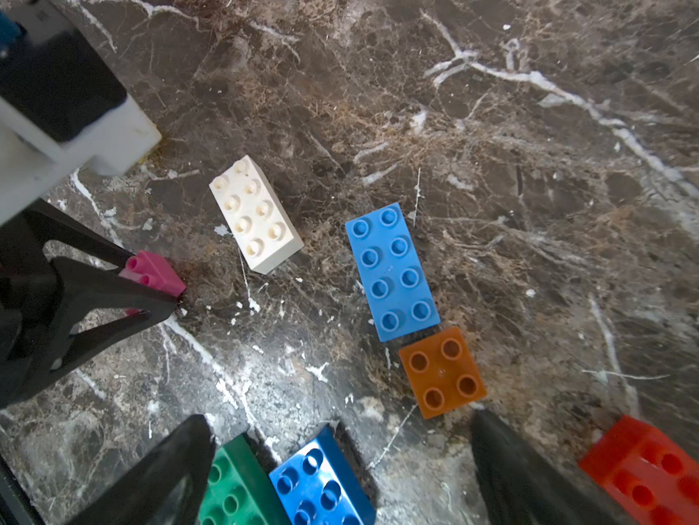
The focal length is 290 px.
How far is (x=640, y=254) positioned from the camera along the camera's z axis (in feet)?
0.502

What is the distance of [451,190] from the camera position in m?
0.177

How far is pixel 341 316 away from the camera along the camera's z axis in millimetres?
177

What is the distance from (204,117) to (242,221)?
0.105 meters

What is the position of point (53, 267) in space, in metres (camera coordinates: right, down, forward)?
(-0.125, 0.002, 0.120)

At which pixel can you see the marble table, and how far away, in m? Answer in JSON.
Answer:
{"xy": [558, 181], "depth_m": 0.166}

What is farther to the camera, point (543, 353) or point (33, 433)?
point (33, 433)

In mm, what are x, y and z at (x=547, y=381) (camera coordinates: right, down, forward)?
(99, 55, 151)

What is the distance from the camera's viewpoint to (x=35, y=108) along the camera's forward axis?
9.0 centimetres

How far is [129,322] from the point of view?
6.80 inches

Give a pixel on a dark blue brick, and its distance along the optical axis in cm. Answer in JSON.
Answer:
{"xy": [322, 482], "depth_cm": 14.5}

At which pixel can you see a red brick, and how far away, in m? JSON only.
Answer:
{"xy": [655, 472], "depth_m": 0.120}

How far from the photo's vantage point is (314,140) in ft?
0.660

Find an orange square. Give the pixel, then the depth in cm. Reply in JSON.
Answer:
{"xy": [441, 371], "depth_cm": 14.2}

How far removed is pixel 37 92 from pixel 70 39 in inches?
0.75

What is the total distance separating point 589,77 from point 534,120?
0.123 feet

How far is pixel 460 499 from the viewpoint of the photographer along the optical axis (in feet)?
0.489

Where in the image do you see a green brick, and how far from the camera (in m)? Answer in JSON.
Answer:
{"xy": [236, 485], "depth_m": 0.154}

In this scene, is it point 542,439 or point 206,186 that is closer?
point 542,439

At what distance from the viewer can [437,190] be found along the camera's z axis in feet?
0.586

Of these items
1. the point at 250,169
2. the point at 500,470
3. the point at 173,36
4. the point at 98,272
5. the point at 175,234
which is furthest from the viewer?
the point at 173,36

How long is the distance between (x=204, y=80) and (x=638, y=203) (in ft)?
0.967
